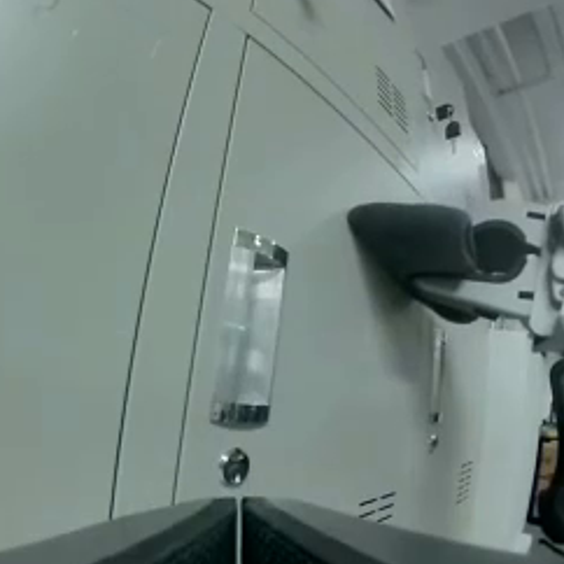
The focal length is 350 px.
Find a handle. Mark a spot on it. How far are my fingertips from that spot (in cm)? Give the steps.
Where the fingertips would meet: pixel (255, 481), depth ≈ 11.0 cm
Handle: pixel (245, 329), depth ≈ 19.0 cm
Forward = object depth - fingertip depth = 19.0 - 11.0 = 8.0 cm
Right of the fingertips ≈ 0.0 cm
Down from the fingertips ≈ -4.8 cm
Distance = √(forward² + right² + down²) = √(8.0² + 0.0² + (-4.8)²) = 9.3 cm
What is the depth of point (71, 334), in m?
0.13
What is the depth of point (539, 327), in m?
0.20
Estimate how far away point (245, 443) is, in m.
0.19
